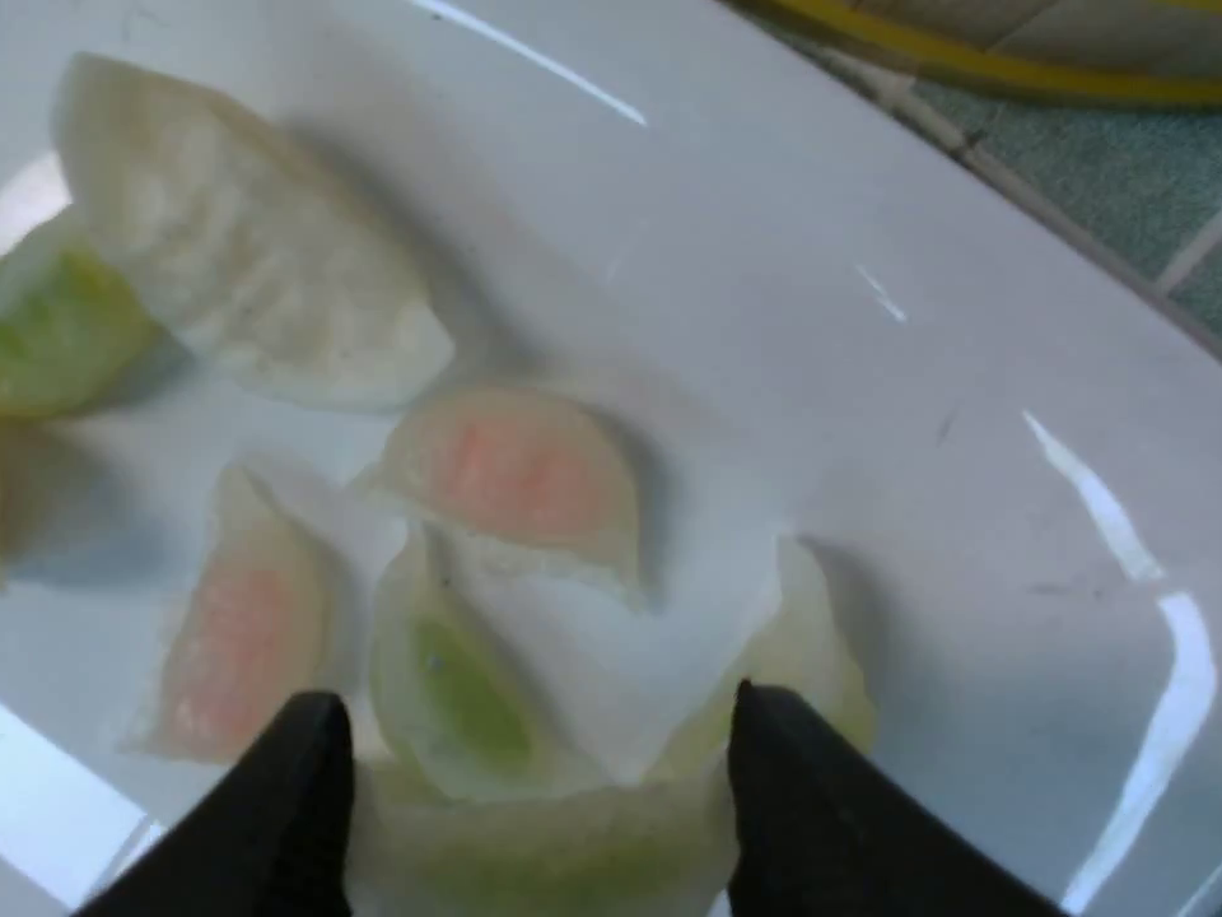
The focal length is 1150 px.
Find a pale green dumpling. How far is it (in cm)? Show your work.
Pixel: (467, 734)
Endpoints: (382, 731), (496, 652)
Size in pixels = √((496 − 382)² + (731 − 652)²) = 139 px
Actual size ≈ 2.1 cm
Distance from the camera = focal length × actual size / size in pixels = 1150 × 2.1 / 139 = 17.4 cm
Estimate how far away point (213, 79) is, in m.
0.163
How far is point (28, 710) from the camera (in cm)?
18.5
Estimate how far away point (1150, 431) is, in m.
0.161
